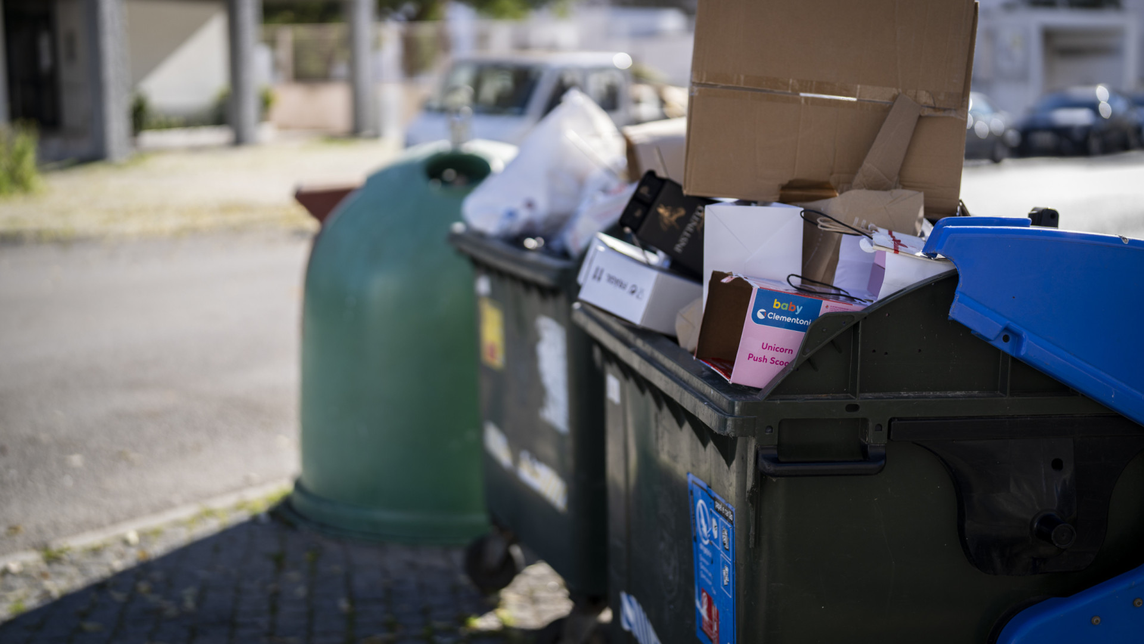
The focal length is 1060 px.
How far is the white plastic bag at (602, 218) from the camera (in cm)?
310.4
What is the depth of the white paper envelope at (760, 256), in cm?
227.5
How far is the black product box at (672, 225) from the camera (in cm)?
269.7
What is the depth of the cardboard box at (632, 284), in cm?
256.8
